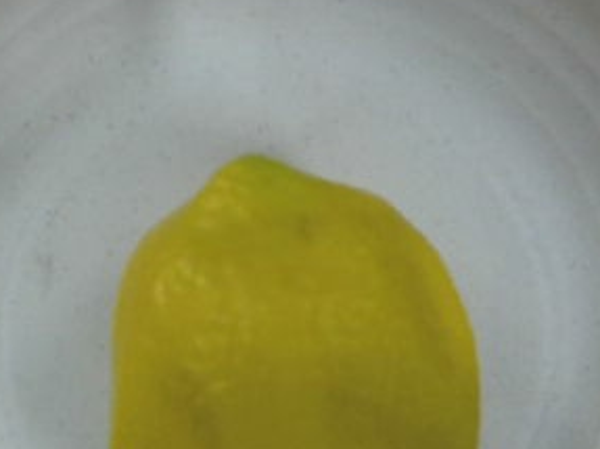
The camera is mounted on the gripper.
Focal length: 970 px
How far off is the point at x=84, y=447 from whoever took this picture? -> Roughly 20.6 centimeters.
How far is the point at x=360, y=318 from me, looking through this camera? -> About 14.8 centimeters.
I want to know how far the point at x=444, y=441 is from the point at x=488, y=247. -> Roughly 6.2 centimeters in a straight line.
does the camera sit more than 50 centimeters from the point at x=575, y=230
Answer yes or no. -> no
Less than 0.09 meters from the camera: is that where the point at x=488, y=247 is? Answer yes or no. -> no
